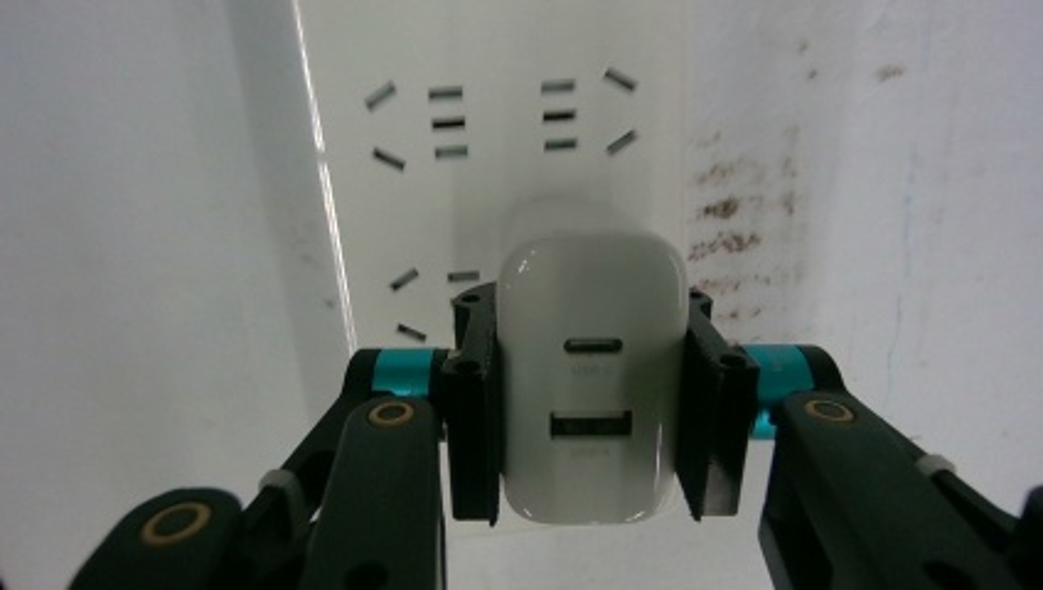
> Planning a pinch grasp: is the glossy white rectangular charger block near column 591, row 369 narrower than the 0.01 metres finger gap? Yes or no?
No
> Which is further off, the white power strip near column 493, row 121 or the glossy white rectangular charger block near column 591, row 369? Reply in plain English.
It's the white power strip.
